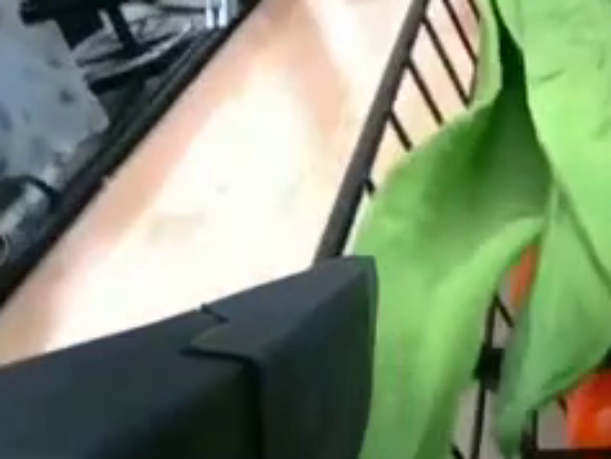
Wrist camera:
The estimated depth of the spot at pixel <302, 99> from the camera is 53.0 cm.
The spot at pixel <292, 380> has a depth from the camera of 7.7 cm.
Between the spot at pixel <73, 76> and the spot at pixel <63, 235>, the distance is 236.7 cm.
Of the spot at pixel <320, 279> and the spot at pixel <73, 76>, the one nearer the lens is the spot at pixel <320, 279>.
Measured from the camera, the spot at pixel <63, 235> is 48.8 cm away.
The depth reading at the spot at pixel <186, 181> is 48.4 cm.
